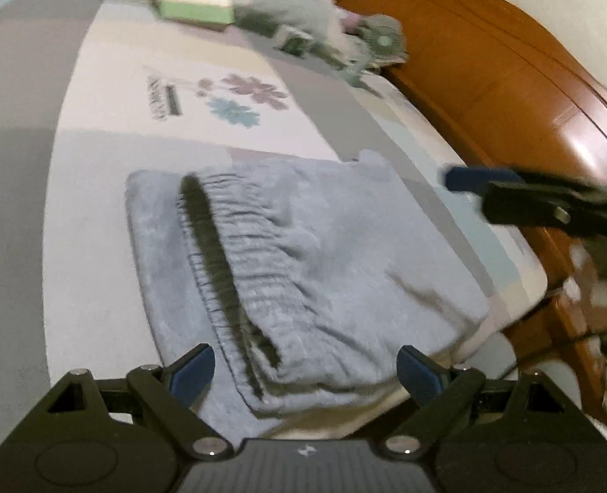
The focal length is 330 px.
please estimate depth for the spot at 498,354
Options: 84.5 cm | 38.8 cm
38.8 cm
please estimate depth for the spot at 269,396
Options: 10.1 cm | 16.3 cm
16.3 cm
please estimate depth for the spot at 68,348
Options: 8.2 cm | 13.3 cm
13.3 cm
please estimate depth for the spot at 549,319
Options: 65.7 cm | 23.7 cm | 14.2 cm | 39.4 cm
65.7 cm
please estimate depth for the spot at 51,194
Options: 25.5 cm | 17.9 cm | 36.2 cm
17.9 cm
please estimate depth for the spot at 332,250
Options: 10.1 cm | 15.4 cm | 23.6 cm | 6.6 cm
23.6 cm
